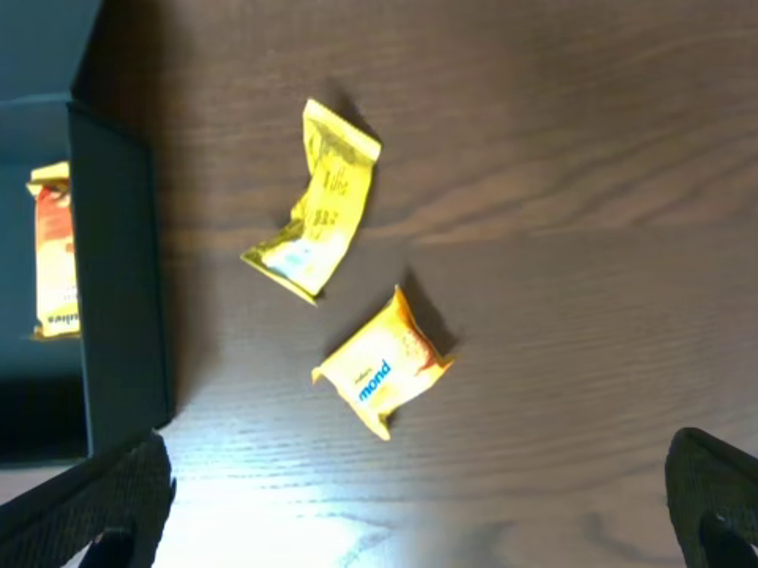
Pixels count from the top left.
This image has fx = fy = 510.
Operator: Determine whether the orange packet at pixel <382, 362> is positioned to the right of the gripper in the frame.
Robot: no
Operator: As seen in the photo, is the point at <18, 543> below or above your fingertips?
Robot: below
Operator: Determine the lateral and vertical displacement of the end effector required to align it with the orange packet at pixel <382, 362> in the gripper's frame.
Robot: left by 0.7 inches, then down by 3.8 inches
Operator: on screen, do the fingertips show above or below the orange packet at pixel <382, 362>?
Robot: below
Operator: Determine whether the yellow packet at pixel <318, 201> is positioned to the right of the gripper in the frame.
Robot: no
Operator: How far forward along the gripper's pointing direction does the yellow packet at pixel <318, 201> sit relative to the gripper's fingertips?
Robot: 8.4 inches
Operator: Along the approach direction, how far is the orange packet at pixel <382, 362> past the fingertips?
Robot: 7.2 inches
